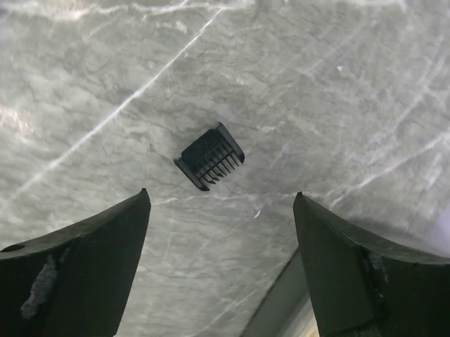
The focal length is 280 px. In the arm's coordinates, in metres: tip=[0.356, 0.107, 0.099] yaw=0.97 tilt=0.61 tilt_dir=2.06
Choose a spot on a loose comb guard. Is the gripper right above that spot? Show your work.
Loose comb guard: pixel (209, 157)
Where the gripper would land: (193, 157)
Offset right in the picture ≈ 0.013 m
Offset up in the picture ≈ -0.002 m
Picture right, in the arm's axes = (cos(yaw), sin(yaw)) = (cos(0.97), sin(0.97)) = (0.565, 0.825)
Picture up, in the arm's axes = (-sin(yaw), cos(yaw)) = (-0.825, 0.565)
Move = offset right × picture right + offset up × picture up = 0.013 × (0.565, 0.825) + (-0.002) × (-0.825, 0.565) = (0.009, 0.010) m
Goal = tip + move = (0.356, 0.107) + (0.009, 0.010) = (0.365, 0.117) m
Length of the move = √(0.009² + 0.010²) = 0.013 m
Lined up (within 0.02 m)? 0.013 < 0.02, so yes
